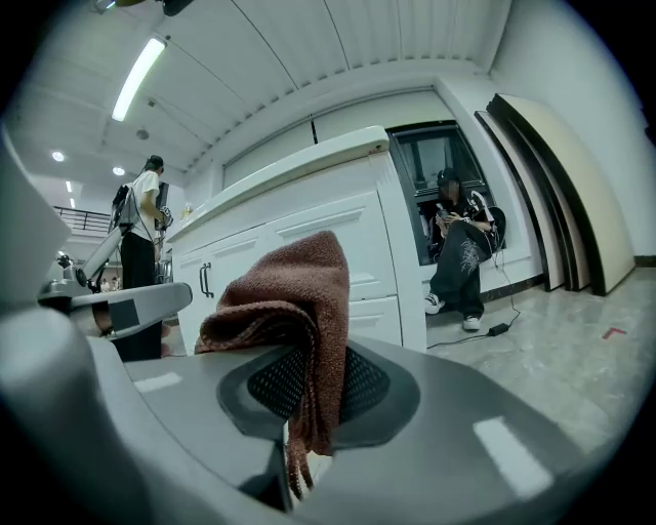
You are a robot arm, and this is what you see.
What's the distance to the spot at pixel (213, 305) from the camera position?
about 1.5 ft
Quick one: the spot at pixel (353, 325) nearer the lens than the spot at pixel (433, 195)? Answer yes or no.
yes
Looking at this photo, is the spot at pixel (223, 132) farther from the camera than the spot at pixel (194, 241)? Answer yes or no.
yes
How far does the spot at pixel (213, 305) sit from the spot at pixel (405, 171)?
about 6.3 ft
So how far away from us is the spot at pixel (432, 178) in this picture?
about 4.5 ft
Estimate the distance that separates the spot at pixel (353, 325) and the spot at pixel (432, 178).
about 5.9 ft
